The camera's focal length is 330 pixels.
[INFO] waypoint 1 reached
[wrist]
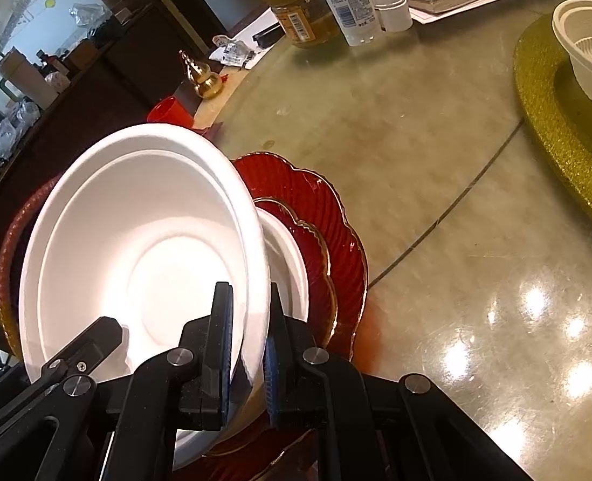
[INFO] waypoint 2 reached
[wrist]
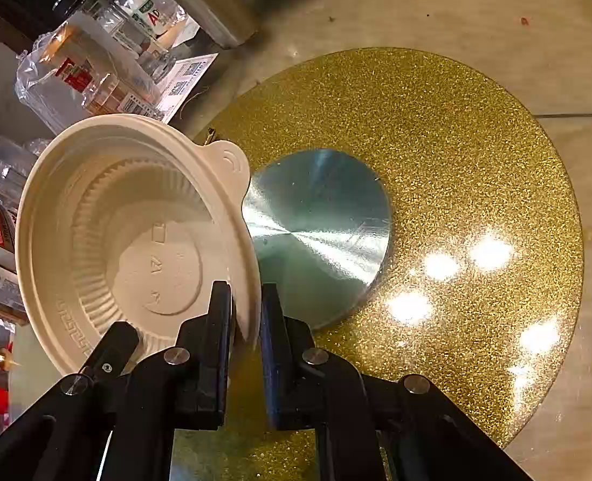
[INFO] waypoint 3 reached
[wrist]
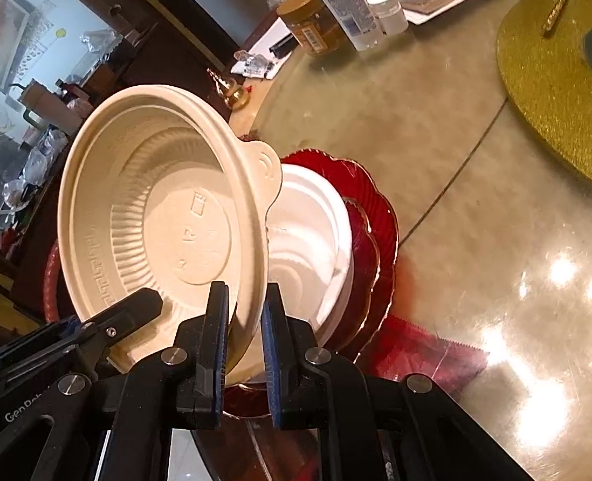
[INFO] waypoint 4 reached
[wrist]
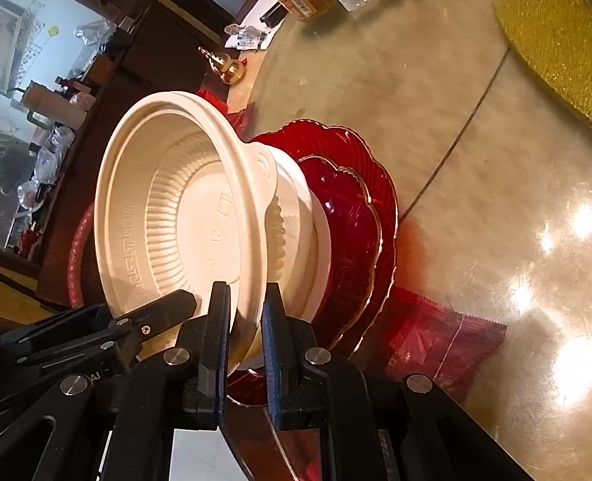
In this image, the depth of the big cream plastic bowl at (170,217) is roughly 0.207 m.
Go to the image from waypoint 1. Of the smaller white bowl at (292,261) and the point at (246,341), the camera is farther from the smaller white bowl at (292,261).
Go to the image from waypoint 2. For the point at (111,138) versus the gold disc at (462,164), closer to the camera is the point at (111,138).
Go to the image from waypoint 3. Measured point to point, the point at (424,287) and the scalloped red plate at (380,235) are 0.077 m apart.
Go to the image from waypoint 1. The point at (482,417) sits 0.142 m from the camera.
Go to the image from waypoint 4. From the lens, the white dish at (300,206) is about 0.150 m away.
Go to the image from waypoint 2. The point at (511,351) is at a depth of 0.120 m.
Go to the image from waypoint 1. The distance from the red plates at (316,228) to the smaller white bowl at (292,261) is 0.022 m.
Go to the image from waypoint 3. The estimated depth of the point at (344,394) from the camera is 0.071 m.
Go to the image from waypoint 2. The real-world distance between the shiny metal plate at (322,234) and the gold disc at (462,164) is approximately 0.089 m.
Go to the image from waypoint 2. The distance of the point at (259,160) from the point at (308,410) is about 0.196 m.
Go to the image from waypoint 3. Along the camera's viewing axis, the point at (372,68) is 0.377 m out.
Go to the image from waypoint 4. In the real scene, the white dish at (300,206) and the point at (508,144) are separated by 0.179 m, point to point.
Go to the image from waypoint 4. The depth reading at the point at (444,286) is 0.214 m.
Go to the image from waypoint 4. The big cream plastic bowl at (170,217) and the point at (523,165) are 0.253 m apart.
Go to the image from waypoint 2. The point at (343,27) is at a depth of 0.285 m.
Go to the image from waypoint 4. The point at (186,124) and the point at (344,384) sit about 0.149 m from each other.
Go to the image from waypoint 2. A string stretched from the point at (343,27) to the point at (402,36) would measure 0.072 m.
